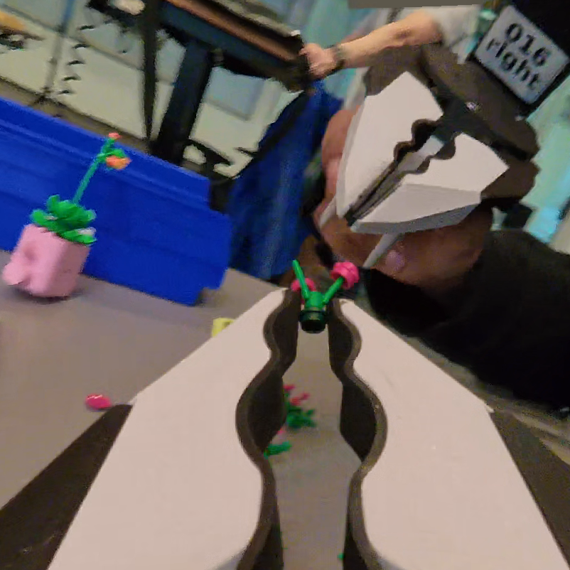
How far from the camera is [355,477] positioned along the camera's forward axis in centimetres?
8.5

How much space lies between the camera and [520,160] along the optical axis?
266 mm

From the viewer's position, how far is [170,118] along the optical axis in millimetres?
1873

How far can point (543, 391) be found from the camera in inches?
17.97

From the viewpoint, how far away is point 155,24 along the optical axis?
5.698 feet

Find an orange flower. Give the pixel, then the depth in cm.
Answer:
(118, 163), 48.5 cm

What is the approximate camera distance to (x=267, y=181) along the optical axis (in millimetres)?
2207

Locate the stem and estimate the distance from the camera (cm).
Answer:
(314,309), 13.7 cm

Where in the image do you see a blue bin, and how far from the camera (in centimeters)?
(55,180), 52.7 centimeters

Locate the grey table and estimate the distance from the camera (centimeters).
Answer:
[99,335], 45.8 centimeters

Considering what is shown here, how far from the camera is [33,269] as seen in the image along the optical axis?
0.457m

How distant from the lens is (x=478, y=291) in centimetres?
38.2

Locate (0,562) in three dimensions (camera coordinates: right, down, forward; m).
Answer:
(-0.034, 0.034, 0.069)
